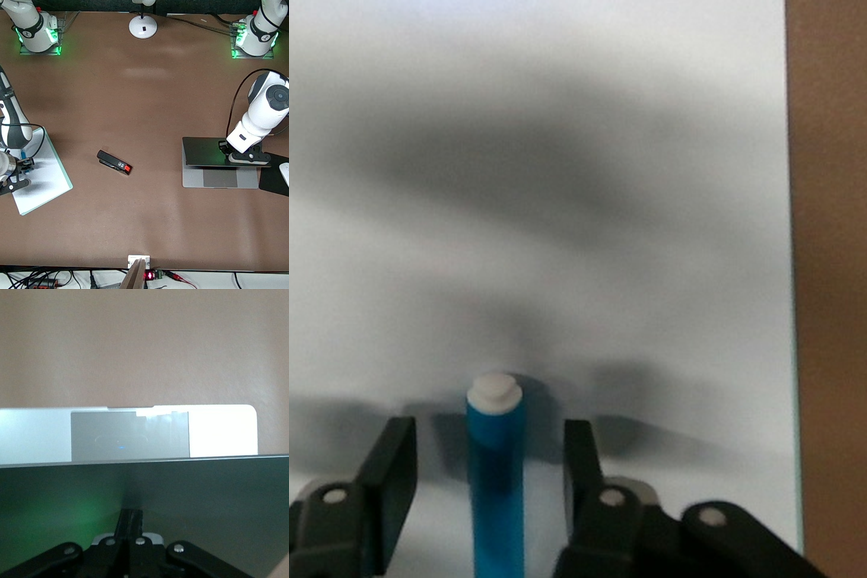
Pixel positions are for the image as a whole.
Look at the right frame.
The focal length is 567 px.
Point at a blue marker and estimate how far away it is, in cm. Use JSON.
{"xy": [493, 481], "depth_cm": 15.0}
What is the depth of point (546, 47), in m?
0.136
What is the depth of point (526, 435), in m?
0.167
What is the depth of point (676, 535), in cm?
11.0
